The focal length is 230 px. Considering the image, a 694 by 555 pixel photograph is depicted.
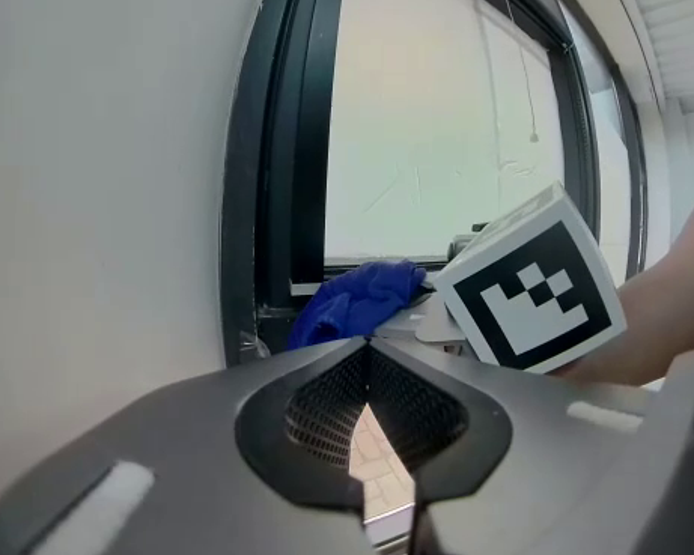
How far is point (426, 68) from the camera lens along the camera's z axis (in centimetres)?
29.2

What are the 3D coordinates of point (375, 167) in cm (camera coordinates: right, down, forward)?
(4.2, -16.4, 31.3)

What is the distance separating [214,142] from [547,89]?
931 mm

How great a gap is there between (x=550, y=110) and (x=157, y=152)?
0.94 meters

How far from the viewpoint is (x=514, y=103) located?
14.80 inches

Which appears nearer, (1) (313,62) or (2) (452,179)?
(1) (313,62)

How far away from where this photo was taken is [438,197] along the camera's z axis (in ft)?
1.18

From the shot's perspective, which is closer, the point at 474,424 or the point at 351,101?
the point at 474,424

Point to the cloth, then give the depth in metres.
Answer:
(356, 300), 0.170 metres

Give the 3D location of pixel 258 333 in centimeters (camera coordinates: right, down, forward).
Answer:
(-9.2, 5.9, 23.3)

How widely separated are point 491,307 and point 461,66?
1.740ft

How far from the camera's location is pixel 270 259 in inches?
9.13

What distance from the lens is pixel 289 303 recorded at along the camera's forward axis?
0.810ft

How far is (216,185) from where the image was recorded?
175 mm

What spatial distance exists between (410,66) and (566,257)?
16.75 inches

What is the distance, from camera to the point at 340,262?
32.3 cm

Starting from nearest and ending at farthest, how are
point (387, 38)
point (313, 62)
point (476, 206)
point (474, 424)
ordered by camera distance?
1. point (474, 424)
2. point (313, 62)
3. point (387, 38)
4. point (476, 206)

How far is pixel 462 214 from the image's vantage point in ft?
1.27
